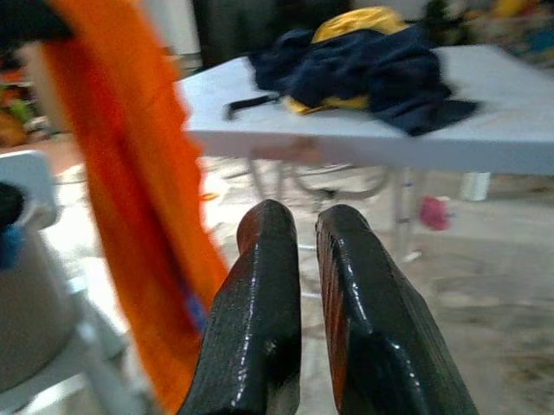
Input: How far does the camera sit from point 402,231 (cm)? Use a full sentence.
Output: In camera coordinates, point 402,231 has a depth of 89.8 centimeters.
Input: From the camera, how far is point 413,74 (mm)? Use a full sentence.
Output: The estimated depth of point 413,74 from the camera is 459 millimeters.
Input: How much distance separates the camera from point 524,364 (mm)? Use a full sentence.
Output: The camera sees point 524,364 at a depth of 899 millimeters.
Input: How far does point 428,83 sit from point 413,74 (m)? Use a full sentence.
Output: In the real scene, point 413,74 and point 428,83 are separated by 0.031 meters, point to point.
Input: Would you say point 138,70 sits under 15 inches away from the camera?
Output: yes
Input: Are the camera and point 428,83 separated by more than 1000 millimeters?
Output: no
